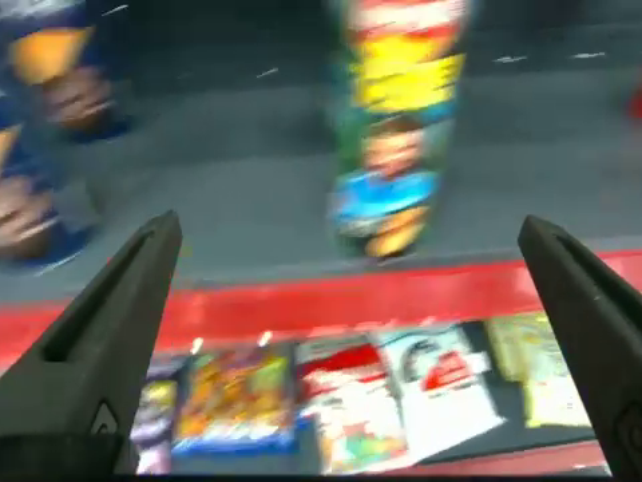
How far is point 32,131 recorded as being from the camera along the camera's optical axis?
9.88 inches

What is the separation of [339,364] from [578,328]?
1.877 feet

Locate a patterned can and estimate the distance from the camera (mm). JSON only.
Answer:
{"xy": [395, 134], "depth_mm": 225}

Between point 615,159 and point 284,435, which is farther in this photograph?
point 284,435

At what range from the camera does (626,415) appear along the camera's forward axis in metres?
0.082

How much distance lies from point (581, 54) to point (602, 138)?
171 millimetres

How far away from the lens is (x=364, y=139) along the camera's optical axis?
0.778 feet

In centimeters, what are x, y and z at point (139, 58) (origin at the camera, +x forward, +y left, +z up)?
(46.3, 19.1, 19.2)

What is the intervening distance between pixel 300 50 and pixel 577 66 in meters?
0.338

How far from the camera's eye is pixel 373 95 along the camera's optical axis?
0.714 feet

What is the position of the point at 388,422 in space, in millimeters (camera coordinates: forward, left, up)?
(605, -93, -252)

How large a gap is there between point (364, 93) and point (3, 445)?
201mm

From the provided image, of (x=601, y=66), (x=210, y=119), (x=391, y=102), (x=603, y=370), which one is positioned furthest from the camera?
(x=601, y=66)

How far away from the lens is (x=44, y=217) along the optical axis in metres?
0.273

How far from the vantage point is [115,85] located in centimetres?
39.5

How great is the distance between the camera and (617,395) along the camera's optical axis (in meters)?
0.085

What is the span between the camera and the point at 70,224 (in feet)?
0.947

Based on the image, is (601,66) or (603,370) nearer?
(603,370)
